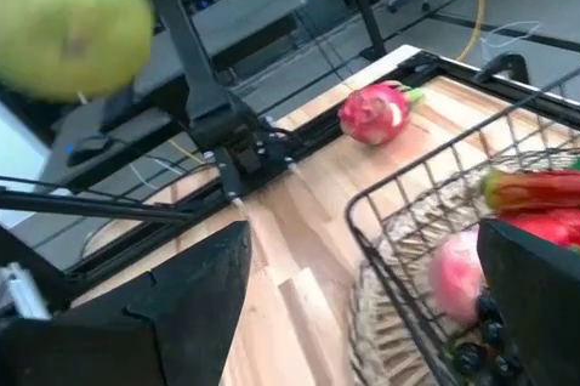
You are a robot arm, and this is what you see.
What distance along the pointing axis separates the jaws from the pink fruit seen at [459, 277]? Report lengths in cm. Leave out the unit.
16.7

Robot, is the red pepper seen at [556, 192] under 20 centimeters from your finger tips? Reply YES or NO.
NO.

